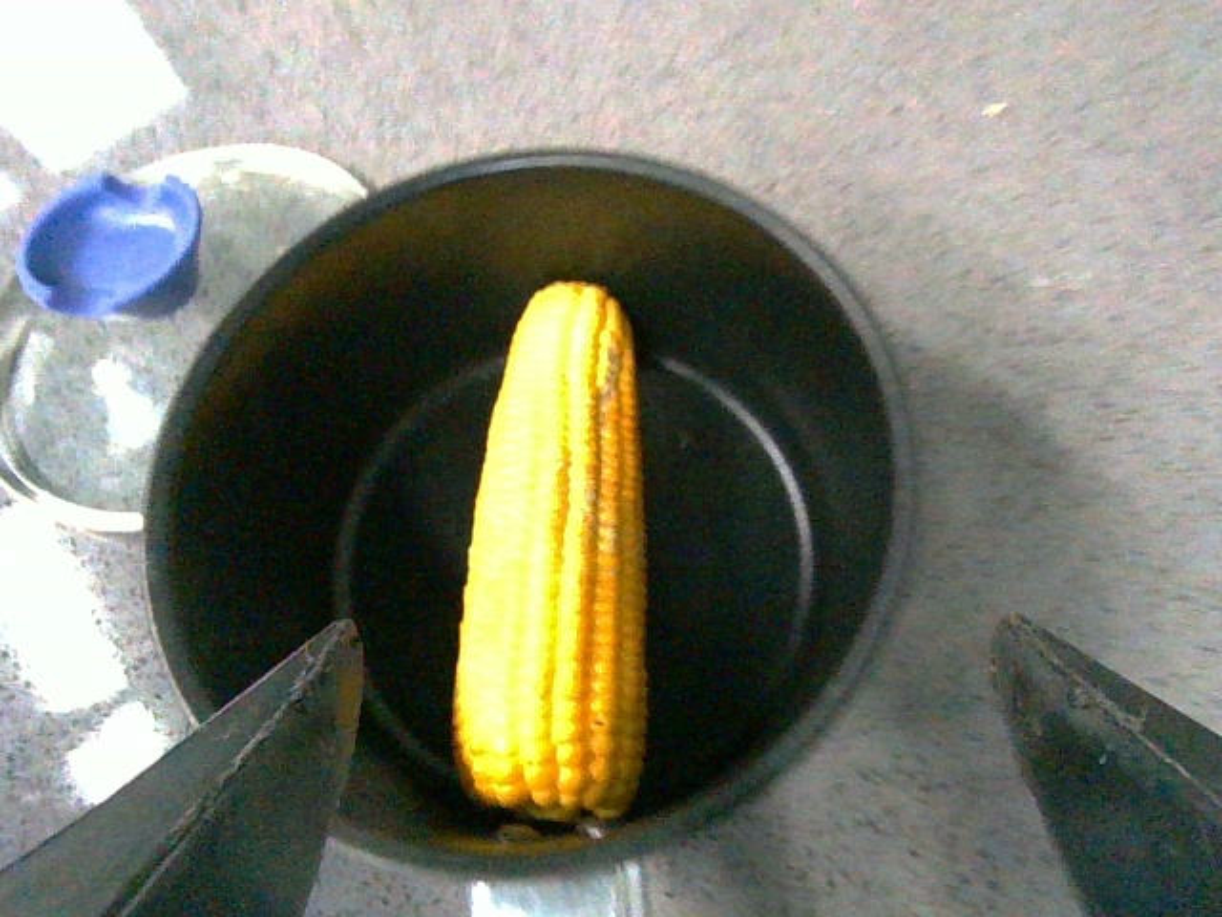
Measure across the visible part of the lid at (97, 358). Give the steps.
True size ≈ 16.6 cm
Opposite edges: (11, 487), (242, 145)
Size in pixels = √((242 - 11)² + (487 - 145)²) = 413 px
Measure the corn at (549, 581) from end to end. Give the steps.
True size ≈ 15.3 cm
Opposite edges: (549, 285), (549, 818)
Size in pixels = 818 - 285 = 533 px
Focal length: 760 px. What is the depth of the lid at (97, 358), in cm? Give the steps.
Distance = focal length × true size / size in pixels = 760 × 16.6 / 413 = 30.5 cm
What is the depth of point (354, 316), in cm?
22.4
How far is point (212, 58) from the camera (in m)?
0.363
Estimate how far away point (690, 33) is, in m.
0.346
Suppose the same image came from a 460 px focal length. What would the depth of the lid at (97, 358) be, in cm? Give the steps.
Distance = focal length × true size / size in pixels = 460 × 16.6 / 413 = 18.5 cm
